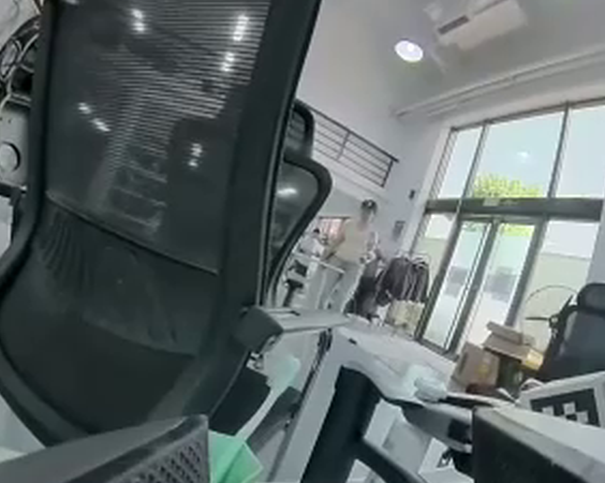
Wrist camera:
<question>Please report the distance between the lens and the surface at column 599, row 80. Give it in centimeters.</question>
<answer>around 307.3 cm</answer>
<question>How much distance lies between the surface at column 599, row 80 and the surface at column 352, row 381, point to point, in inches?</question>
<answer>around 210.7 in</answer>
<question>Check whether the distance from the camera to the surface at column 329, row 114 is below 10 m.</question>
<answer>yes</answer>
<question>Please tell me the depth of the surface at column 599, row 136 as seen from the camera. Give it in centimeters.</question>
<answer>around 319.3 cm</answer>
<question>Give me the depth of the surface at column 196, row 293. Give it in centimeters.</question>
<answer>around 32.3 cm</answer>
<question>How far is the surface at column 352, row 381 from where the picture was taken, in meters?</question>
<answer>around 0.248 m</answer>
